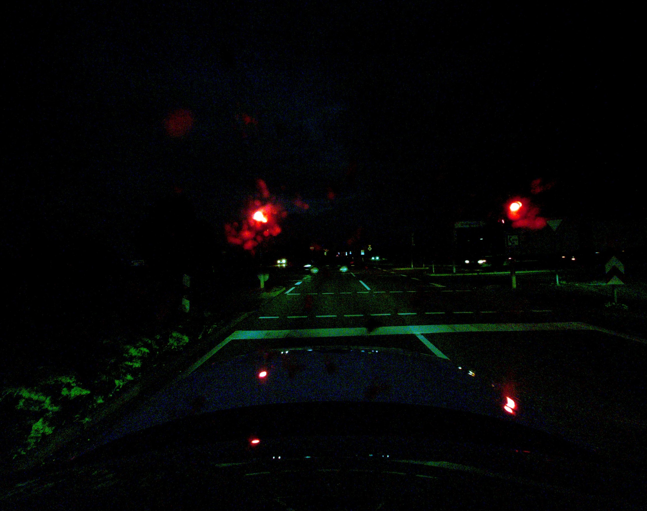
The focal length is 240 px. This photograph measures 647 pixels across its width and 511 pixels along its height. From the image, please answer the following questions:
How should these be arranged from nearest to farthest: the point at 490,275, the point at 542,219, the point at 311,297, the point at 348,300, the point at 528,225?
the point at 348,300
the point at 311,297
the point at 542,219
the point at 490,275
the point at 528,225

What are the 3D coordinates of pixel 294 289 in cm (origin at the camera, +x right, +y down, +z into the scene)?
(-153, 161, 1112)

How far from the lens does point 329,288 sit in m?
11.5

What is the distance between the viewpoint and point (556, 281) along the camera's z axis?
11.9 m

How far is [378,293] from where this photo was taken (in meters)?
9.38

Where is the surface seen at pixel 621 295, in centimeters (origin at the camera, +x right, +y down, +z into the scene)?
(971, 134, 801)

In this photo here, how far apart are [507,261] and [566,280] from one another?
10.5 meters

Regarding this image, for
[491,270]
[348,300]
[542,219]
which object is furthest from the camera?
[491,270]

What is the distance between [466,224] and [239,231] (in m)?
29.3

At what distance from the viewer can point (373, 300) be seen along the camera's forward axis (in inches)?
317

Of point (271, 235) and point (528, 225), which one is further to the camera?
point (528, 225)

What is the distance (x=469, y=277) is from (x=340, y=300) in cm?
1110

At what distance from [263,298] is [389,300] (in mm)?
4449

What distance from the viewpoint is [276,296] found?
943 centimetres

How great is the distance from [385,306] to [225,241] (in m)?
32.7

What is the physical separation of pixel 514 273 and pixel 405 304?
44.0 ft

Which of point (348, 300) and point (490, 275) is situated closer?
point (348, 300)

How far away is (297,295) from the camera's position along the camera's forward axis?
951cm

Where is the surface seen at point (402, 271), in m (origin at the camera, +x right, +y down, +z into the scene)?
(6.86, 1.56, 22.35)

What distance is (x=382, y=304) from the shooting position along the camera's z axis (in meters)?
7.41

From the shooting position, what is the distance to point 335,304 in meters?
7.50

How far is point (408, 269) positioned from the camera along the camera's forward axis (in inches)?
986
